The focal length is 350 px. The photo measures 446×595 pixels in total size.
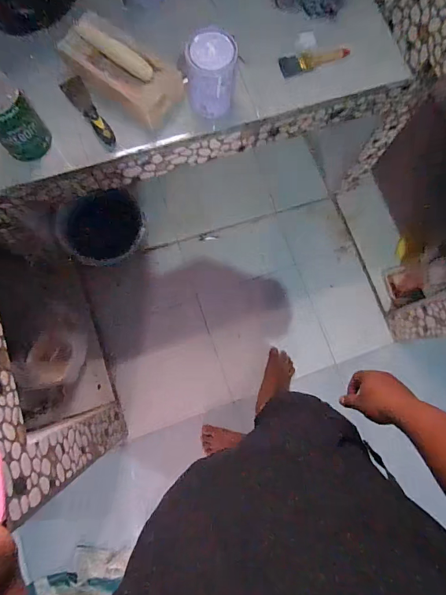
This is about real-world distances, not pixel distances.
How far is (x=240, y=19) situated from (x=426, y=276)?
975mm

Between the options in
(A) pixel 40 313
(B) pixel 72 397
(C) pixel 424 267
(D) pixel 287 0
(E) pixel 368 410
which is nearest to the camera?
(E) pixel 368 410

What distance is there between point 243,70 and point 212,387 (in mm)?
1003

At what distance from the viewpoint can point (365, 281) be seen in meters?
1.310

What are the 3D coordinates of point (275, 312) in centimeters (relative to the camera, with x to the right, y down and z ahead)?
(19.4, 5.7, 131.4)

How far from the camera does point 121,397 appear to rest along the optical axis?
1237 millimetres

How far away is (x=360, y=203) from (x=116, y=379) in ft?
3.550

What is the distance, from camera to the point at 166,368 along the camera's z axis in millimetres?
1309

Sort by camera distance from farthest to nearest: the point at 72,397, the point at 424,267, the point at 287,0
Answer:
the point at 424,267, the point at 72,397, the point at 287,0

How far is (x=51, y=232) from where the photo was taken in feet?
3.138

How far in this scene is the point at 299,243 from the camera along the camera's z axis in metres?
1.318

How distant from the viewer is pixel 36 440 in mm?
636

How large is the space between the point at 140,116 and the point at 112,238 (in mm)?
436

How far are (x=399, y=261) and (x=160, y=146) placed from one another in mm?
946

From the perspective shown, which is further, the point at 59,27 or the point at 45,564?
the point at 45,564

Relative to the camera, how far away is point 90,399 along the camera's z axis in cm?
117.1

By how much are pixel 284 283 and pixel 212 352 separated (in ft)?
1.224

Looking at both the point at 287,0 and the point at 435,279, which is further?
the point at 435,279

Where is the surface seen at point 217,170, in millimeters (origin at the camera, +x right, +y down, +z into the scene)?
(-21, -457, 1269)

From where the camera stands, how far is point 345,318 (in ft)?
4.301

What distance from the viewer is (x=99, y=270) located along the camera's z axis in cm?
114.8

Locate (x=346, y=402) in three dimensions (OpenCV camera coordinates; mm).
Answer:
(212, 180, 605)

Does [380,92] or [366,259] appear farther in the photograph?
[366,259]
